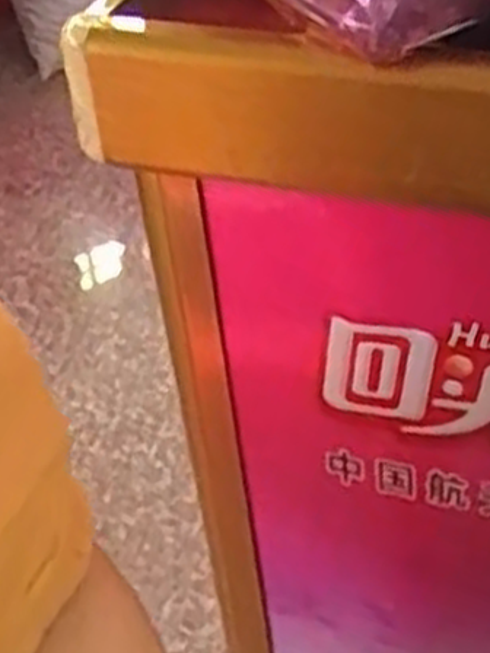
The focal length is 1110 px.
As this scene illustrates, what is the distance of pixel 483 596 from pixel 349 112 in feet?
1.067

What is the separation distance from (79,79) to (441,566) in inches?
13.57

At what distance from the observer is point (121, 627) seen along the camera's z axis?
38.9 cm

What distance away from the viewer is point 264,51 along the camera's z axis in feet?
1.468

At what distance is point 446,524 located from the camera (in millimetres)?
626

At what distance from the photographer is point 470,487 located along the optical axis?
574 millimetres

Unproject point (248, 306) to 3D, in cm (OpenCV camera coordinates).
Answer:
(0.3, -1.4, 76.5)

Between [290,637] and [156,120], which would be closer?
[156,120]

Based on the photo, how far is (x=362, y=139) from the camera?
0.448 m

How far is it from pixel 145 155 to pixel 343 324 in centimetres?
12.7

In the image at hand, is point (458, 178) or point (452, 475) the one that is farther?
point (452, 475)

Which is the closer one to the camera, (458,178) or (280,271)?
(458,178)

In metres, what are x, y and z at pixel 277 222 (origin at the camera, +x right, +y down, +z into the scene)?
(0.021, -0.066, 0.706)

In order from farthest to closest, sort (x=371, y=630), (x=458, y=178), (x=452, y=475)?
(x=371, y=630), (x=452, y=475), (x=458, y=178)

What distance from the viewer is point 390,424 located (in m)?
0.568

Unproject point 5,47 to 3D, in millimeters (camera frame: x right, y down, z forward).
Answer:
(-388, -452, 1796)

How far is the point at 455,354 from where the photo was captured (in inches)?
20.57

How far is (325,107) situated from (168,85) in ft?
0.226

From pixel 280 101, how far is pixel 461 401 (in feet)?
0.590

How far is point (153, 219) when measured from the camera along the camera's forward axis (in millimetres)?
539

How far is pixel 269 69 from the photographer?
1.470 ft

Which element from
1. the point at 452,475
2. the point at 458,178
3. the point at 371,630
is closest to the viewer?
the point at 458,178
